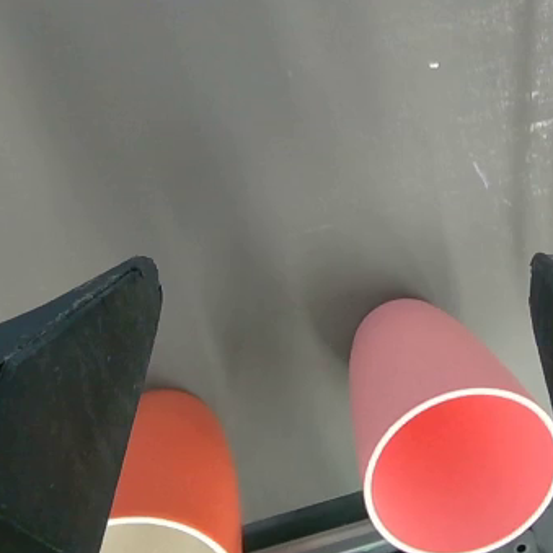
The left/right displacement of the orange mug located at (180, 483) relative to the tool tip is 6.4 centimetres to the left.
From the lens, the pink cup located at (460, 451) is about 28.9 centimetres away.
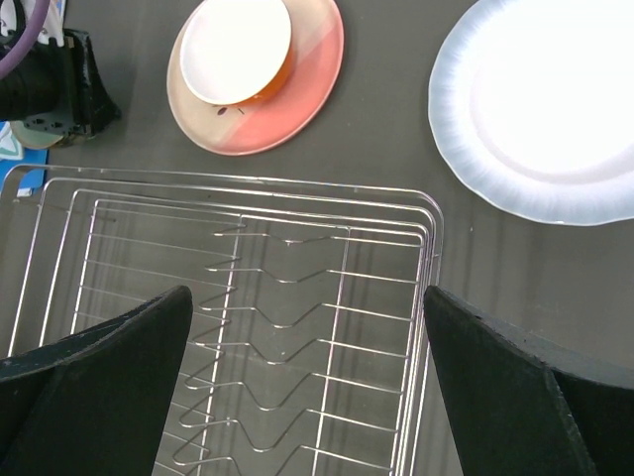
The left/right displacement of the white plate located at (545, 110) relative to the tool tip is 18.6 centimetres to the right.
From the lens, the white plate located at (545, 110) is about 30.6 centimetres away.
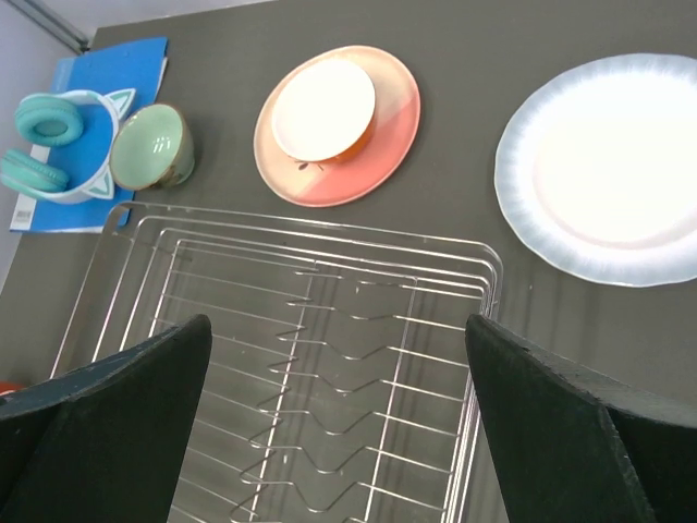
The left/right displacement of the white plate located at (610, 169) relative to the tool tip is 23.6 centimetres to the right.
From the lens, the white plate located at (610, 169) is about 37.3 centimetres away.
